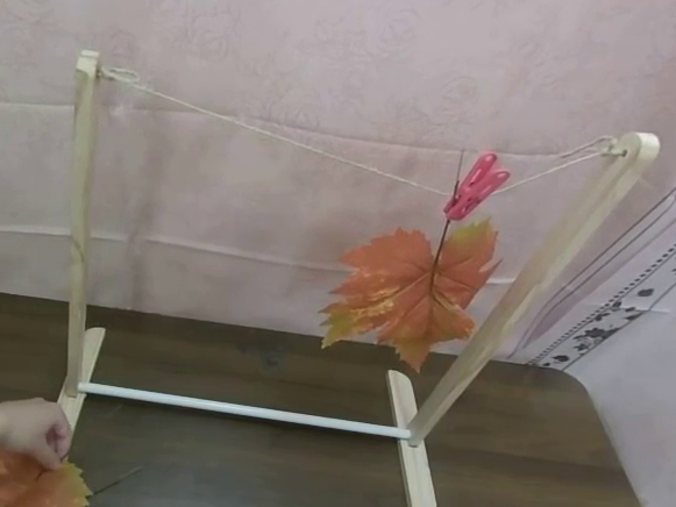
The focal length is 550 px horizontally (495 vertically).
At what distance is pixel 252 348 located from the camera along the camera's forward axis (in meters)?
0.773

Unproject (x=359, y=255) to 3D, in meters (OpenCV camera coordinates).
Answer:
(0.015, 0.003, 0.467)

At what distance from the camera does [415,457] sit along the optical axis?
686 mm

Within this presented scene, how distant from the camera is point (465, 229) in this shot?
486 millimetres

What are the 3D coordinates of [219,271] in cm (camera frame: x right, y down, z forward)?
(-15.2, 2.5, 70.1)

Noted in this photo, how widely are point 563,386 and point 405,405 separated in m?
0.269

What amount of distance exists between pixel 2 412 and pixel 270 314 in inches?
15.98

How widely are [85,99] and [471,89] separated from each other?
0.329m

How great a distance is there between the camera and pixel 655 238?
68.6 centimetres

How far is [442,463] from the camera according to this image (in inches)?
28.03

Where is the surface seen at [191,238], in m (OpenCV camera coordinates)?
(-0.176, -0.022, 0.655)

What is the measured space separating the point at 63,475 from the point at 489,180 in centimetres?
47.6

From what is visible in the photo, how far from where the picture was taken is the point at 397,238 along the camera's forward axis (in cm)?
47.1

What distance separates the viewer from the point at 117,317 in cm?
72.4

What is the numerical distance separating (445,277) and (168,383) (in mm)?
380

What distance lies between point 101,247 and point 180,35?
0.311 metres

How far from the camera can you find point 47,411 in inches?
18.33

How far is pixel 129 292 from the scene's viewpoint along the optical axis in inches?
28.83
